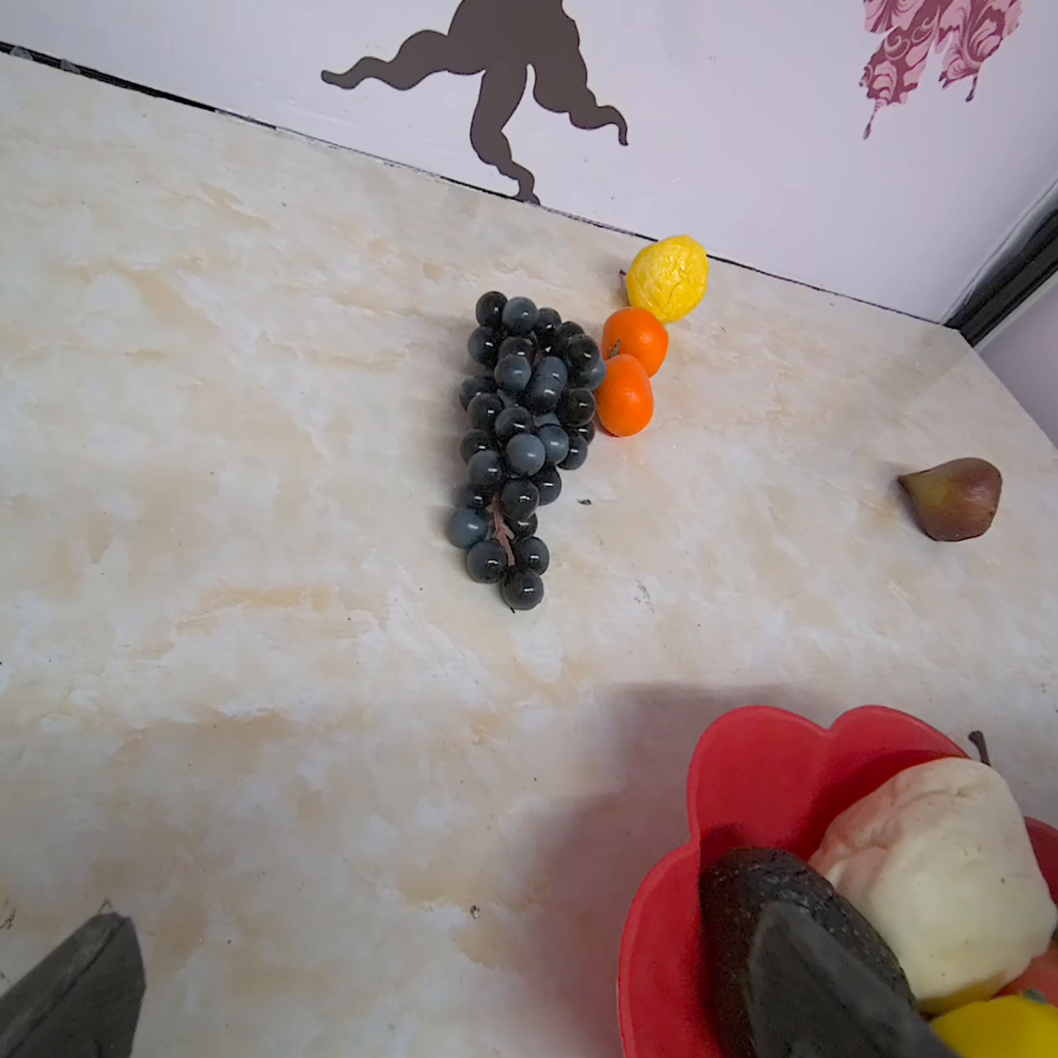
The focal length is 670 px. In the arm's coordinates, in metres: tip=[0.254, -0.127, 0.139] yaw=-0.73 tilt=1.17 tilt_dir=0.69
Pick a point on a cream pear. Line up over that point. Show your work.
Cream pear: pixel (946, 870)
Going straight down, the gripper lands at: (291, 1050)
Error right in the image ≈ 0.203 m
Error up in the image ≈ 0.046 m
Image right, in the arm's axes = (cos(yaw), sin(yaw)) = (cos(-0.73), sin(-0.73)) = (0.745, -0.667)
Image up, in the arm's axes = (-sin(yaw), cos(yaw)) = (0.667, 0.745)
Move = error right · image right + error up · image up = 0.203 · (0.745, -0.667) + 0.046 · (0.667, 0.745) = (0.182, -0.101) m
Goal = tip + move = (0.254, -0.127) + (0.182, -0.101) = (0.436, -0.228) m
Length of the move = √(0.182² + (-0.101)²) = 0.208 m
Already lined up (within 0.02 m)? 0.208 ≥ 0.02, so no
